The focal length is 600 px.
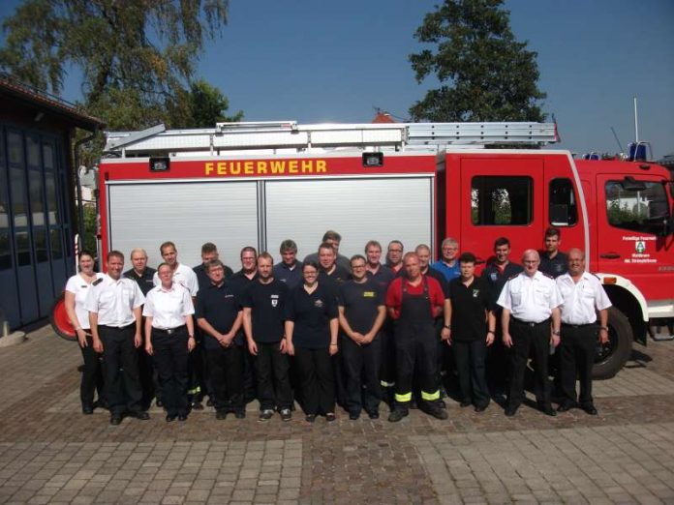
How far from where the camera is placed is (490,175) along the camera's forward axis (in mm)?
6715

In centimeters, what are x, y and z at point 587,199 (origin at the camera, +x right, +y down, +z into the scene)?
(290, -61, 693)

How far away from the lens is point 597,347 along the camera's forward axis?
22.0 feet

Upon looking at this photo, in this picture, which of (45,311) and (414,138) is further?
(45,311)

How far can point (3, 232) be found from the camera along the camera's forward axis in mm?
10641

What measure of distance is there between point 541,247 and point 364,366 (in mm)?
2518

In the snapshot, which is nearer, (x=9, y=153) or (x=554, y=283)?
(x=554, y=283)

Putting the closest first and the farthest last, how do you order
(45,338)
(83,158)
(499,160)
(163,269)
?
(163,269) → (499,160) → (45,338) → (83,158)

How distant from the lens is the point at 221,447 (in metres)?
5.13

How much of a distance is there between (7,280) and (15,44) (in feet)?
40.1

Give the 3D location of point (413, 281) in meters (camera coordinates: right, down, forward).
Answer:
(0.72, 0.27, 5.63)

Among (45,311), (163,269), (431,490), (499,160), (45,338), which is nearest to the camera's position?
(431,490)

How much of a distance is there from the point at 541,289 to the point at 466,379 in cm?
119

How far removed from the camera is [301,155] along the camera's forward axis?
22.6 ft

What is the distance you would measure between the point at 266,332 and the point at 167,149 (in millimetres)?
2865

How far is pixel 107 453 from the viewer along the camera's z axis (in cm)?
506

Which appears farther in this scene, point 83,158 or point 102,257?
point 83,158

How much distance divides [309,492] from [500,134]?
197 inches

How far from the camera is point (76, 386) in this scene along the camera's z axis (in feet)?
23.5

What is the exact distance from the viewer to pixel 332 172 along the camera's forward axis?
6.82 meters

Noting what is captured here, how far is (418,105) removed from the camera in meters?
19.8

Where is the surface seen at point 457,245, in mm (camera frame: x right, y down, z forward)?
(1269, -76, 6289)

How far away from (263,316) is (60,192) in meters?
9.32
